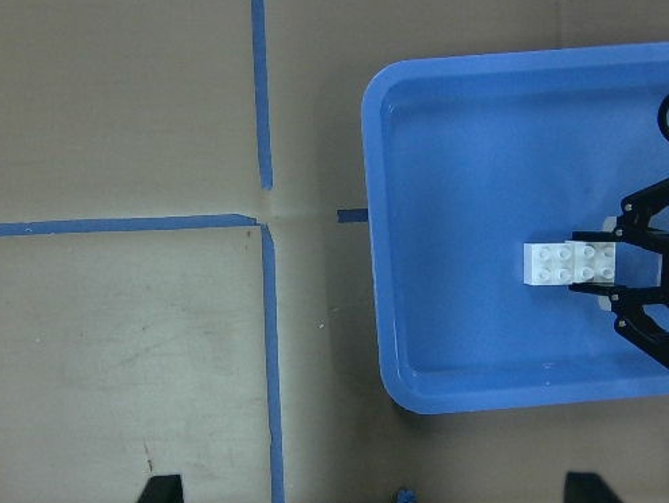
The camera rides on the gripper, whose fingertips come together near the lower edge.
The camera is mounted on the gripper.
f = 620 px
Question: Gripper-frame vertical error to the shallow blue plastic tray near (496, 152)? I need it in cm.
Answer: up 10.2 centimetres

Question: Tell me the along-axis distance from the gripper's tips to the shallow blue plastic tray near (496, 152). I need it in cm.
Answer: 35.1 centimetres

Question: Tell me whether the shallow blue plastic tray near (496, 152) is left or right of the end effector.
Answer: right

